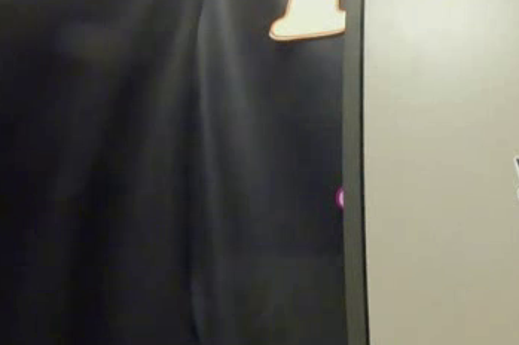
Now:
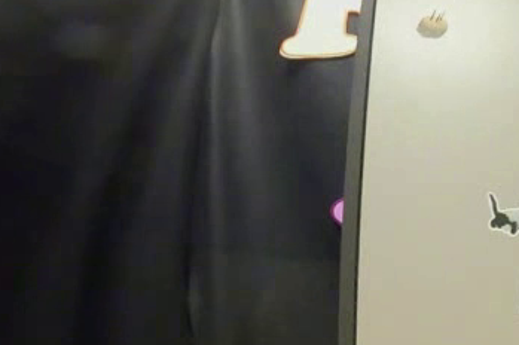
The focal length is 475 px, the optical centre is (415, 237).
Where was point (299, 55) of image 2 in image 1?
[290, 36]
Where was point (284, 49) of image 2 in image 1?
[274, 31]
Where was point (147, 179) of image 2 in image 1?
[137, 177]
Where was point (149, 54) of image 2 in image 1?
[129, 45]
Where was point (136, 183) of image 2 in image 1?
[123, 182]
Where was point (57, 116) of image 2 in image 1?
[29, 113]
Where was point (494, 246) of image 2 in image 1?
out of view
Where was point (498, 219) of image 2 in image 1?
out of view
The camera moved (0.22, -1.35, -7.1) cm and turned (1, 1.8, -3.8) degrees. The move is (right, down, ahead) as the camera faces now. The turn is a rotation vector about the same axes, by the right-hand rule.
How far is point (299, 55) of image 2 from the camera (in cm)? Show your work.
Match in image 1: (290, 36)
Lens distortion: too large to triangulate
Depth by eye ≈ 86.5 cm
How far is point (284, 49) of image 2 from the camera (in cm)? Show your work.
Match in image 1: (274, 31)
Lens distortion: too large to triangulate
Depth by eye ≈ 86.9 cm
